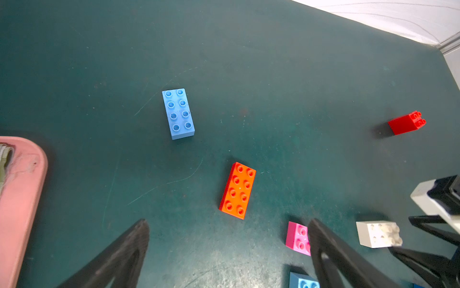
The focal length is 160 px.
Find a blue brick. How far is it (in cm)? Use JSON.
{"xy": [181, 126], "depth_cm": 21.9}
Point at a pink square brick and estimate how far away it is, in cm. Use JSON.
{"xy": [297, 242], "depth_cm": 21.3}
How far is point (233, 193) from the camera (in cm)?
20.9
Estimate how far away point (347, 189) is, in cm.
28.2
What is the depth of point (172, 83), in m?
0.254
